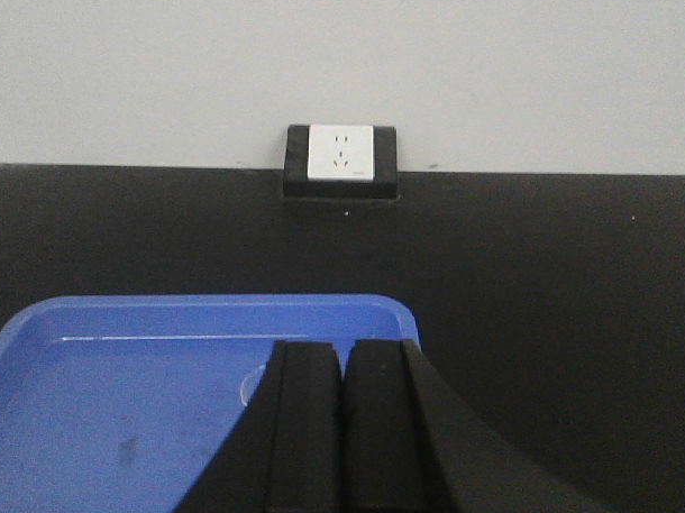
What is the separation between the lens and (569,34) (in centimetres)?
66.7

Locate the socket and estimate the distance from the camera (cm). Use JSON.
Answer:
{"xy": [341, 154], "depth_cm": 68.8}

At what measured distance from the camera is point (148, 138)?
0.76m

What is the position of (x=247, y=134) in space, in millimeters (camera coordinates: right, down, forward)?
(-129, -167, 752)

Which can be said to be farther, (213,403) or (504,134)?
(504,134)

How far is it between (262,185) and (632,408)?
17.86 inches

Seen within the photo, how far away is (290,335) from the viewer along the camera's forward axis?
0.48 meters

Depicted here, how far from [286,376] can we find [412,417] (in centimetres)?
2.4

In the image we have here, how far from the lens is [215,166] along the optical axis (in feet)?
2.53

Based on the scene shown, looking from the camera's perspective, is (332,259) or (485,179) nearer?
(332,259)

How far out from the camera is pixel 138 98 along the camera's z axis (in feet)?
2.39

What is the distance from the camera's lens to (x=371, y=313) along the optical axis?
1.548 feet

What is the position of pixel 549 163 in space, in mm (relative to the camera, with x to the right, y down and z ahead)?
(285, -129, 764)

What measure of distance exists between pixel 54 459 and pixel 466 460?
1.238ft

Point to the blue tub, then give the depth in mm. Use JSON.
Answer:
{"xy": [119, 421], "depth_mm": 393}

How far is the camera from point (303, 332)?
0.48 m

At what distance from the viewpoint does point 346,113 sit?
72.4 centimetres

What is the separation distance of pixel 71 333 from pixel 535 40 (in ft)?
1.97

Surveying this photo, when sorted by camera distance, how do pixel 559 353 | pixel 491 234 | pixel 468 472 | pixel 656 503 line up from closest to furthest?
pixel 468 472 → pixel 656 503 → pixel 559 353 → pixel 491 234
